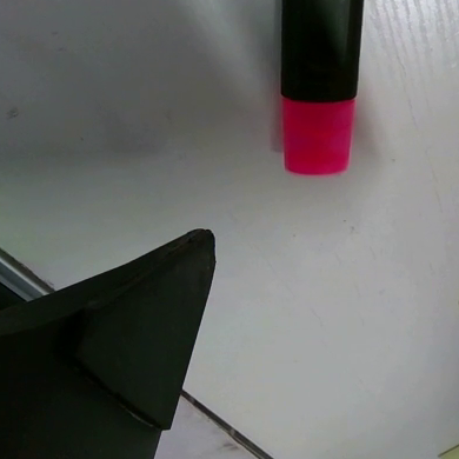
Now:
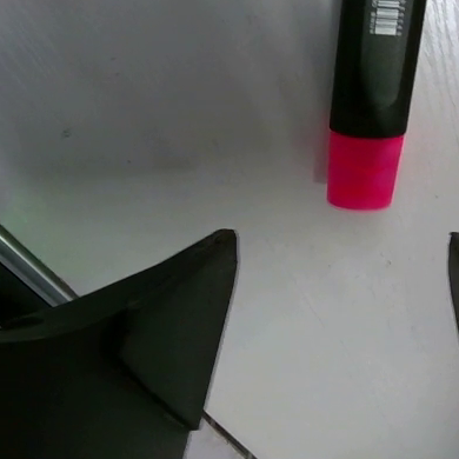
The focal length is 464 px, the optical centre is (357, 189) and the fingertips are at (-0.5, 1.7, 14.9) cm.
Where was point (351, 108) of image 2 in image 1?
[301, 73]
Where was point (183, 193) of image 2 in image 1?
[141, 174]
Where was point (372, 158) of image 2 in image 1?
[326, 122]
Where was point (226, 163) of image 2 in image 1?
[182, 138]
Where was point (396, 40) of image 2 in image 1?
[339, 2]
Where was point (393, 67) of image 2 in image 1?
[339, 29]
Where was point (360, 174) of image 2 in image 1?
[315, 139]
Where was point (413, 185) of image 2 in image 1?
[369, 149]
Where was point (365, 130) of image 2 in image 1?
[317, 94]
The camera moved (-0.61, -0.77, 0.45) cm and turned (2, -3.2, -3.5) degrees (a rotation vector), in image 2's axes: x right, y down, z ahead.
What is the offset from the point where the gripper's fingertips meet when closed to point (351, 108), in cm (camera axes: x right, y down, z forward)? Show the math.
Match in image 1: (301, 73)
Lens distortion: small
Without the rotation = (301, 73) rotated by (-2, 3.2, 3.5) degrees = (334, 88)
Shift in y = 88 - 108 = -20 px
Pixels from centre = 88 - 189 = -101 px
Depth = (focal length · move down - pixels from centre · move ahead) / shift = (464 · (-0.77) - (-101) · 0.45) / (-20) = (-357.28 - (-45.45)) / (-20) = -311.83 / (-20) = 15.6 cm
Right of the camera = (x - centre x) · depth / focal length = (351 - 357) · 15.6 / 464 = -0.2 cm
Down from the camera = (y - centre y) · depth / focal length = (108 - 189) · 15.6 / 464 = -2.7 cm
Offset = (right, down, depth) - fingertips = (-0.2, -2.7, 15.6) - (-0.5, 1.7, 14.9) = (0.3, -4.4, 0.7) cm
Between the fingers? no
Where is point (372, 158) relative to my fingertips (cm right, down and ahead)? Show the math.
Match in image 1: (326, 122)
Lens distortion: small
Without the rotation = (326, 122) rotated by (-2, 3.2, 3.5) degrees = (356, 138)
Shift in y = 138 - 158 = -20 px
Pixels from centre = 138 - 189 = -51 px
Depth = (focal length · move down - pixels from centre · move ahead) / shift = (464 · (-0.77) - (-51) · 0.45) / (-20) = (-357.28 - (-22.95)) / (-20) = -334.33 / (-20) = 16.7 cm
Right of the camera = (x - centre x) · depth / focal length = (372 - 357) · 16.7 / 464 = 0.5 cm
Down from the camera = (y - centre y) · depth / focal length = (158 - 189) · 16.7 / 464 = -1.1 cm
Offset = (right, down, depth) - fingertips = (0.5, -1.1, 16.7) - (-0.5, 1.7, 14.9) = (1.0, -2.8, 1.8) cm
Between the fingers? no
